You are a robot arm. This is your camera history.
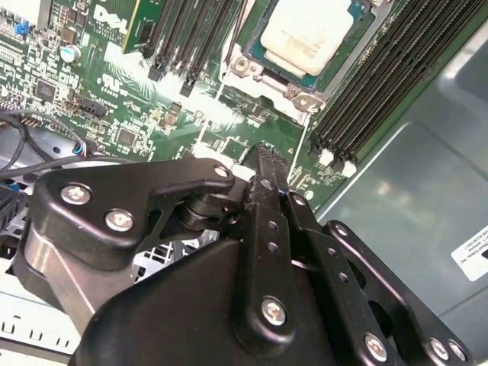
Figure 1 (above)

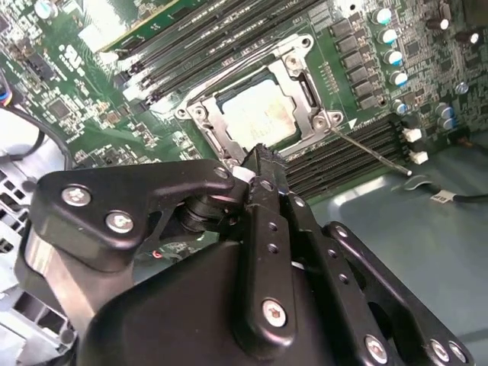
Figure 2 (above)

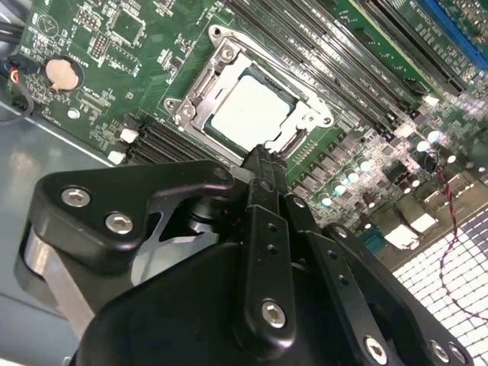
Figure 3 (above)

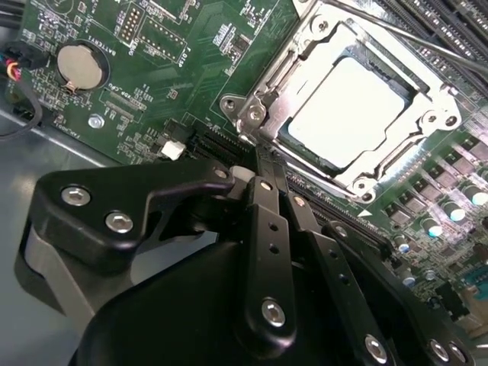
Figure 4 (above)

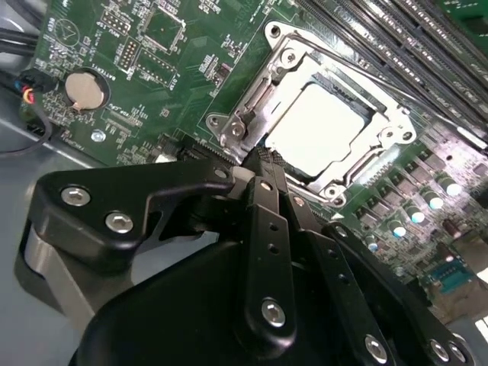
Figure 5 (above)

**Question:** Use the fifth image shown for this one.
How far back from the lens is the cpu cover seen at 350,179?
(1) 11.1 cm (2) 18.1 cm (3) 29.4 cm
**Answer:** 2

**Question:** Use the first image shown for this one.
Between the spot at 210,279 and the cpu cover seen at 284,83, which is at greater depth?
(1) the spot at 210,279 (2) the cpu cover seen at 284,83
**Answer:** 2

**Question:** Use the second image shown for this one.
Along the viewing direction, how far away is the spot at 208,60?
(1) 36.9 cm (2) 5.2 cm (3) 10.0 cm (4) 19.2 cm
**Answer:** 4

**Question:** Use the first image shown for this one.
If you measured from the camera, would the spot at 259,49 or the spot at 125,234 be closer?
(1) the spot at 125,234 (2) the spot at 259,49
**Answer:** 1

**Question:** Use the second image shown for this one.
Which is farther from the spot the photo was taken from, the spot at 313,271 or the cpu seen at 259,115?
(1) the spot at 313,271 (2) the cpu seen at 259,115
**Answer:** 2

